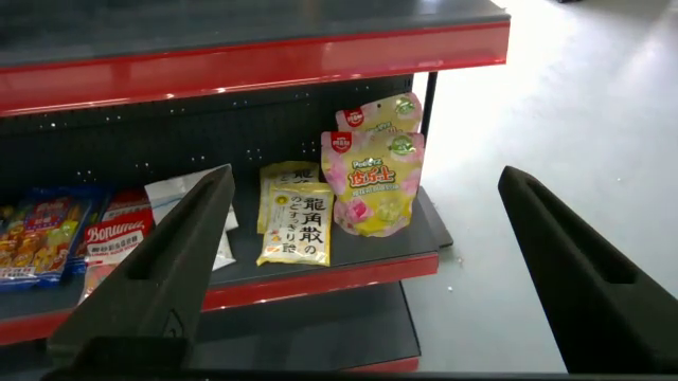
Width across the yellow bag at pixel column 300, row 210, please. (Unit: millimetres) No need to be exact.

118 mm.

